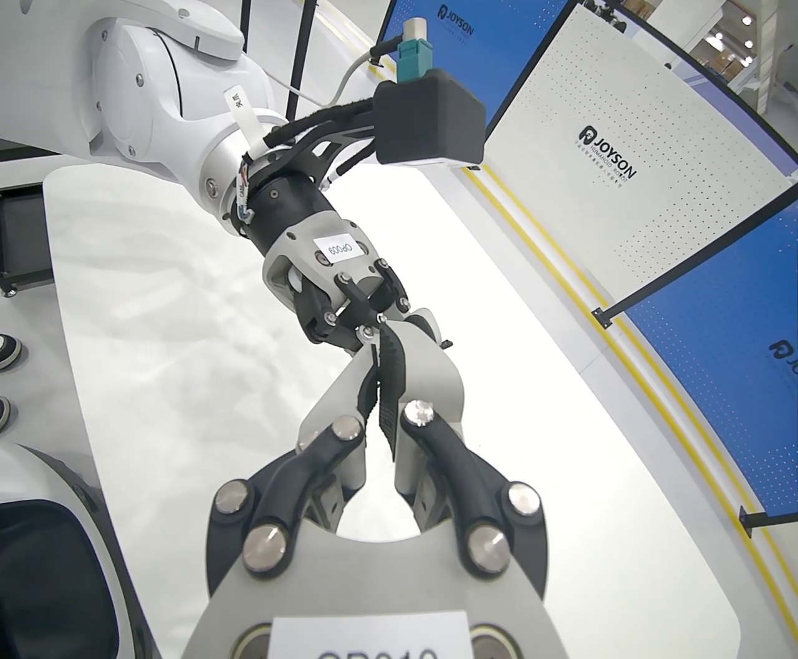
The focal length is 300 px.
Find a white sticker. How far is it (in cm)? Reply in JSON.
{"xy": [441, 634], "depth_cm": 4.9}
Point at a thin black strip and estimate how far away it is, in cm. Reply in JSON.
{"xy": [682, 268], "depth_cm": 141.8}
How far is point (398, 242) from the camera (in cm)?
46.7
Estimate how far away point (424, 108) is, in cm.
13.0
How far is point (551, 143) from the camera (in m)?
1.628
